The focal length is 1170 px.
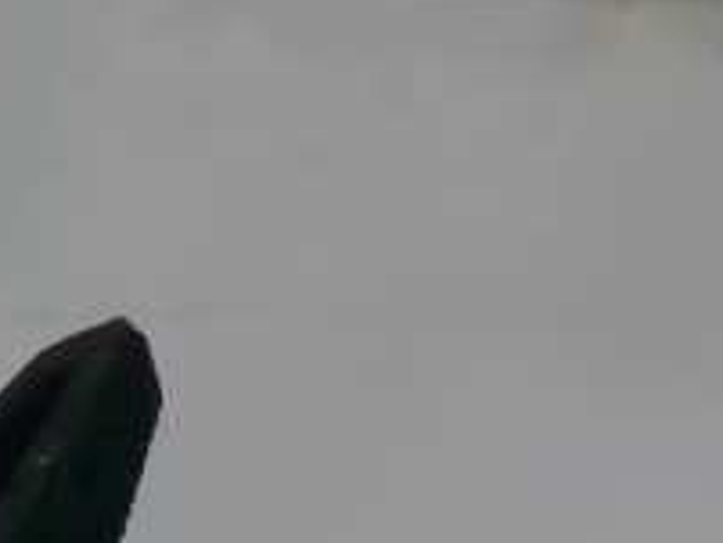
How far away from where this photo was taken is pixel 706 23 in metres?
0.509

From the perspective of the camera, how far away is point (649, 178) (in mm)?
412

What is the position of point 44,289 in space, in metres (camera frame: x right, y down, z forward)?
(-0.094, 0.007, 0.370)

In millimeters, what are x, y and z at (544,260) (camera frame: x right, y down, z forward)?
(60, -3, 374)

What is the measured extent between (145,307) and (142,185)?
0.222 ft

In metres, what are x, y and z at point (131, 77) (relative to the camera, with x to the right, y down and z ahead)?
(-0.086, -0.073, 0.477)

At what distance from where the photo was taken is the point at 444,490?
295 mm

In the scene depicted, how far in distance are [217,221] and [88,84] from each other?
4.28 inches

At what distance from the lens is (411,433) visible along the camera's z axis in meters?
0.312

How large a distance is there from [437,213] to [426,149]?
0.040m

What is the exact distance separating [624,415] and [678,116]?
0.170m

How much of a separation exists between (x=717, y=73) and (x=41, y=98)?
0.263m

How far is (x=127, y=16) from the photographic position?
520mm

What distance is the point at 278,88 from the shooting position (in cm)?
46.7

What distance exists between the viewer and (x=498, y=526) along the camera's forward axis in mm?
284

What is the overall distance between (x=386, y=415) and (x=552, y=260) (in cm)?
8.8

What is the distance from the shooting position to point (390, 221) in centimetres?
39.4

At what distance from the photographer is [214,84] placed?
47.1 cm
